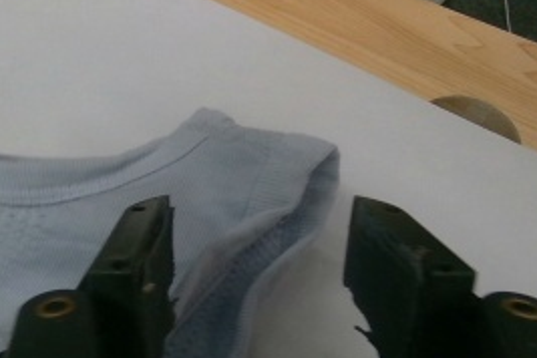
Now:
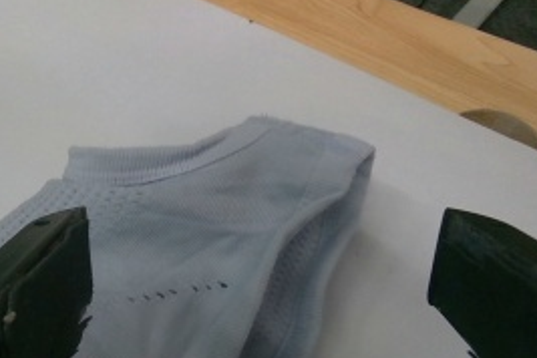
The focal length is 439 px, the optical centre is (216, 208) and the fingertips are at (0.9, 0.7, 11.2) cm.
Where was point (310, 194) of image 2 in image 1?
[254, 210]
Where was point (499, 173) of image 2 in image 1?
[474, 168]
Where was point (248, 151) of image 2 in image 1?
[181, 164]
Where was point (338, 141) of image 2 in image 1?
[288, 144]
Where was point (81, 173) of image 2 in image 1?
out of view
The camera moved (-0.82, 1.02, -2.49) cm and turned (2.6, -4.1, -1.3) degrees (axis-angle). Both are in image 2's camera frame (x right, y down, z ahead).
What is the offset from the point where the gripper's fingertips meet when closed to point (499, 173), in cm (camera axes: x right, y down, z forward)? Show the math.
In image 1: (474, 168)
Lens distortion: small
Corrected for the turn = (474, 168) rotated by (-2.6, 4.1, 1.3) degrees = (518, 193)
Shift in y = 193 - 173 = 20 px
Pixels from centre = 193 - 208 = -15 px
Depth = (focal length · move down - pixels from centre · move ahead) / shift = (439 · 1.02 - (-15) · (-2.49)) / 20 = (447.78 - 37.35) / 20 = 410.43 / 20 = 20.5 cm
Right of the camera = (x - centre x) · depth / focal length = (499 - 216) · 20.5 / 439 = 13.2 cm
Down from the camera = (y - centre y) · depth / focal length = (173 - 208) · 20.5 / 439 = -1.6 cm
Offset = (right, down, depth) - fingertips = (13.2, -1.6, 20.5) - (0.9, 0.7, 11.2) = (12.3, -2.3, 9.3) cm
Between the fingers? no
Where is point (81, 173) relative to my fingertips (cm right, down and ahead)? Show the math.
In image 1: out of view, so can't triangulate
Estimated depth ≈ 18.5 cm
Right of the camera = (x - centre x) · depth / focal length = (81 - 216) · 18.5 / 439 = -5.7 cm
Down from the camera = (y - centre y) · depth / focal length = (173 - 208) · 18.5 / 439 = -1.5 cm
Offset = (right, down, depth) - fingertips = (-5.7, -1.5, 18.5) - (0.9, 0.7, 11.2) = (-6.6, -2.2, 7.3) cm
Between the fingers? no
